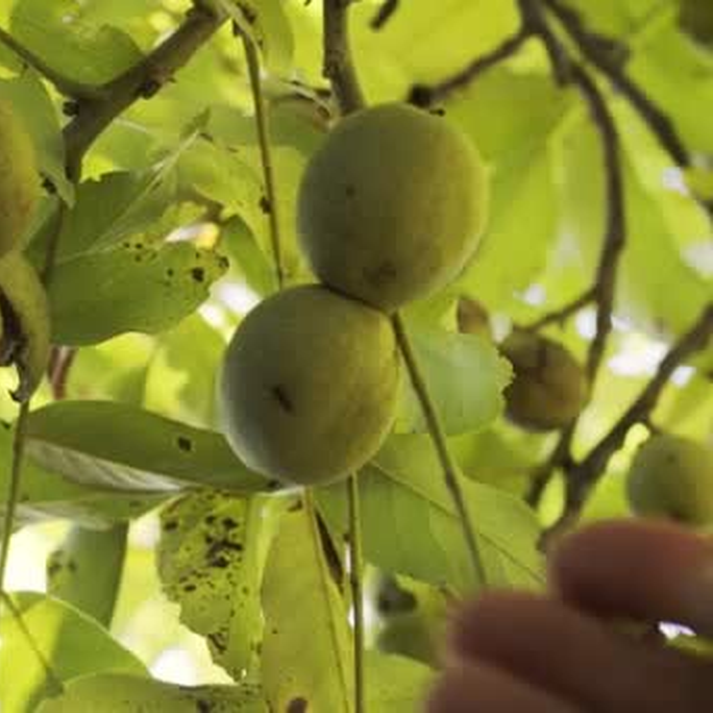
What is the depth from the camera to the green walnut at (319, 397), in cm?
86.4
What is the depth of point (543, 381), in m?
1.169
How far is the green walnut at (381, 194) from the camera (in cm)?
87.2
